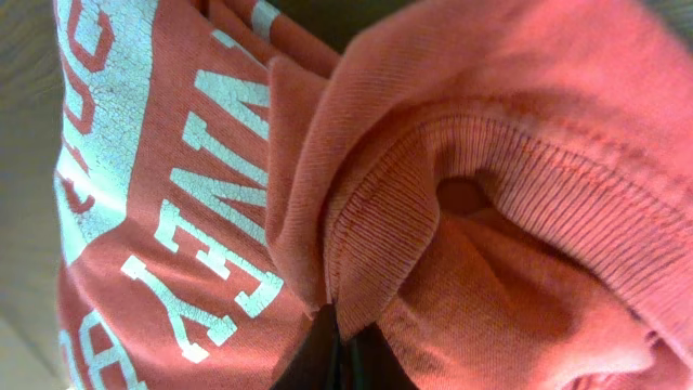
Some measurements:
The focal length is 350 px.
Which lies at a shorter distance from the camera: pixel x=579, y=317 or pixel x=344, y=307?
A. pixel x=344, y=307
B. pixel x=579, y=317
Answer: A
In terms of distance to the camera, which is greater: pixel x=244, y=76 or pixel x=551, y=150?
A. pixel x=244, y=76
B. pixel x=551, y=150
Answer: A
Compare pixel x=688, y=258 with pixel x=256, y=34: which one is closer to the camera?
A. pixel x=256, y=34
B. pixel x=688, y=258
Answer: B
